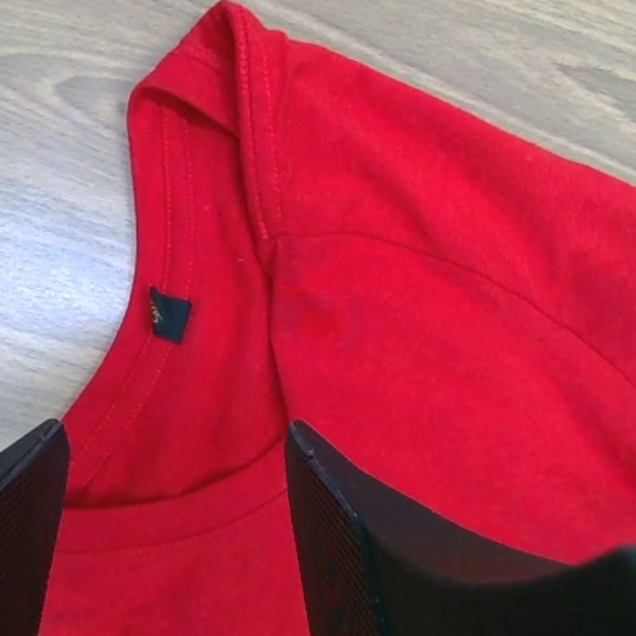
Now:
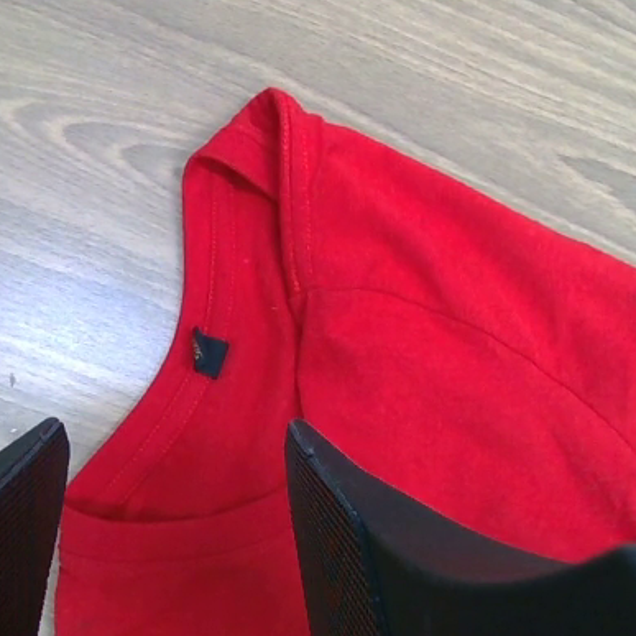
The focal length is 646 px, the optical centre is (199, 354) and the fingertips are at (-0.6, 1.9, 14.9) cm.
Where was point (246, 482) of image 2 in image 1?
[219, 455]
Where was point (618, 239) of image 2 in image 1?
[623, 158]
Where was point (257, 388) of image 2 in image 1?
[226, 351]
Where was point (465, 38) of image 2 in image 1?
out of view
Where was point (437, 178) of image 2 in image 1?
[421, 99]
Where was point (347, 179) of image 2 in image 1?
[317, 107]
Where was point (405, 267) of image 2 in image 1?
[386, 204]
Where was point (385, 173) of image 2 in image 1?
[360, 96]
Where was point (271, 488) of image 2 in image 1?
[248, 460]
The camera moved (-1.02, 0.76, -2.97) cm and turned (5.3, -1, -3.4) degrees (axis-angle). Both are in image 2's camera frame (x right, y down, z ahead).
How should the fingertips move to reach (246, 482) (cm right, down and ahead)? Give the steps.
Same point in image 1: (219, 455)
Lens distortion: small
With the camera's turn undone = (219, 455) rotated by (-5.3, 1, 3.4) degrees = (223, 519)
Shift in y = 519 − 482 = 37 px
Pixels from centre = 519 − 354 = 165 px
Depth = (focal length × move down − pixels from centre × move ahead) / shift = (646 × 0.76 − 165 × (-2.97)) / 37 = (490.96 − (-490.05)) / 37 = 981.01 / 37 = 26.5 cm
Right of the camera = (x − centre x) × depth / focal length = (246 − 199) × 26.5 / 646 = 1.9 cm
Down from the camera = (y − centre y) × depth / focal length = (482 − 354) × 26.5 / 646 = 5.3 cm
From the fingertips = (right, down, depth) − fingertips = (1.9, 5.3, 26.5) − (-0.6, 1.9, 14.9) = (2.5, 3.4, 11.6) cm
Would the fingertips close on that exact spot? no
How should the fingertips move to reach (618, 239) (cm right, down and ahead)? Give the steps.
Same point in image 1: (623, 158)
Lens distortion: small
With the camera's turn undone = (623, 158) rotated by (-5.3, 1, 3.4) degrees = (639, 245)
Shift in x = 639 − 618 = 21 px
Pixels from centre = 639 − 199 = 440 px
Depth = (focal length × move right − pixels from centre × move ahead) / shift = (646 × (-1.02) − 440 × (-2.97)) / 21 = (-658.92 − (-1306.8)) / 21 = 647.88 / 21 = 30.9 cm
Right of the camera ≈ 20.3 cm
Down from the camera ≈ -5.6 cm
From the fingertips = (right, down, depth) − fingertips = (20.3, -5.6, 30.9) − (-0.6, 1.9, 14.9) = (20.9, -7.5, 16.0) cm
Would the fingertips close on that exact spot? no
